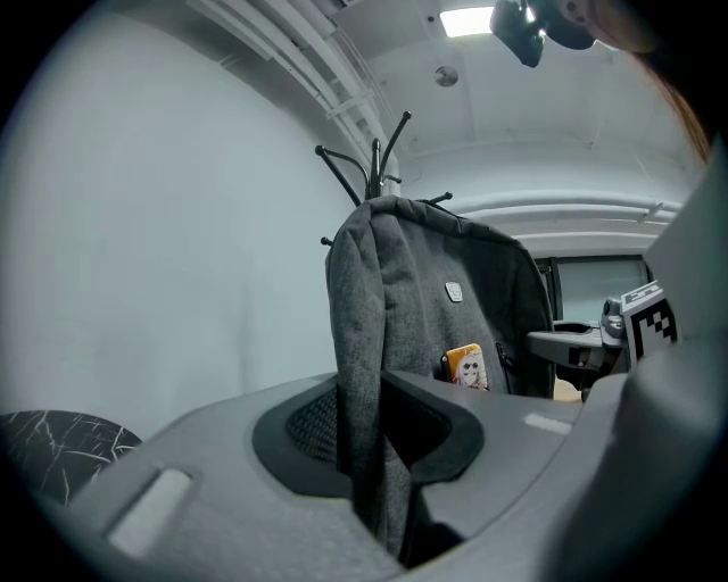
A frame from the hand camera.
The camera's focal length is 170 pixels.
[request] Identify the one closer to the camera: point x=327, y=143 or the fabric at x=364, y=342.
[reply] the fabric at x=364, y=342
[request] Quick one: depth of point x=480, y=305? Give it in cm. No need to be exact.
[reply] 18cm
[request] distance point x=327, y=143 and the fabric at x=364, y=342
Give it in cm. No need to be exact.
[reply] 188cm
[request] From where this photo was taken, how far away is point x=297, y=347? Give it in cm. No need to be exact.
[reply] 101cm
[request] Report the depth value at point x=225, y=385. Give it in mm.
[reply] 608mm
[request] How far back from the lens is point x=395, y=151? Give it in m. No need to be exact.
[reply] 1.65m
